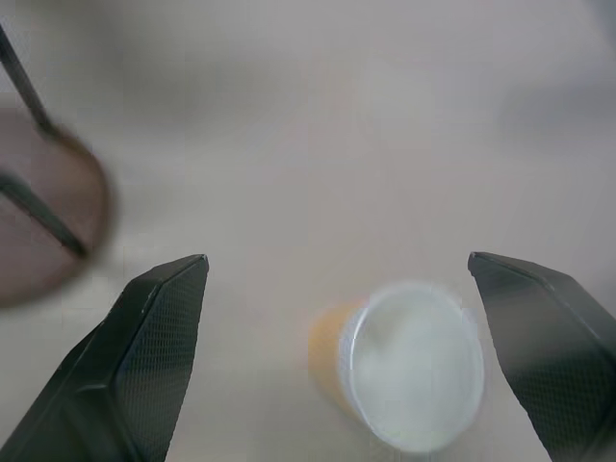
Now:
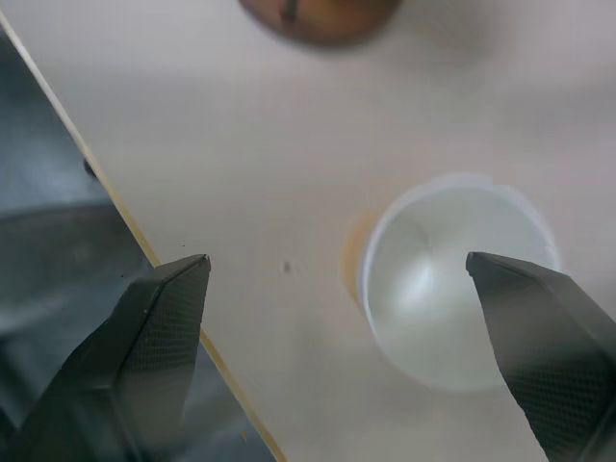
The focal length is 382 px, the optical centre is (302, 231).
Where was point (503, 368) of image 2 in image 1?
on the gripper
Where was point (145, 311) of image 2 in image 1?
on the gripper
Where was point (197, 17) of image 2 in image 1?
out of view
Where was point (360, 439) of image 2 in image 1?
out of view
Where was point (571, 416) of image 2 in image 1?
on the gripper
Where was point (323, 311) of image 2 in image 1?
out of view
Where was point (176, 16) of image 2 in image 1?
out of view
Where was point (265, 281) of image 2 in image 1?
out of view
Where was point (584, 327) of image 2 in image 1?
on the gripper
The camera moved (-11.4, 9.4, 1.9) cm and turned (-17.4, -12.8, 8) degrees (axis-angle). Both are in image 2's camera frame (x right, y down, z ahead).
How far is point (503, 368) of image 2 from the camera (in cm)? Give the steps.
Same point in image 1: it moves with the camera, so can't triangulate
Estimated depth ≈ 8.7 cm
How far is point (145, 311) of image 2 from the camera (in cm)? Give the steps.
Same point in image 1: it moves with the camera, so can't triangulate
Estimated depth ≈ 6.8 cm
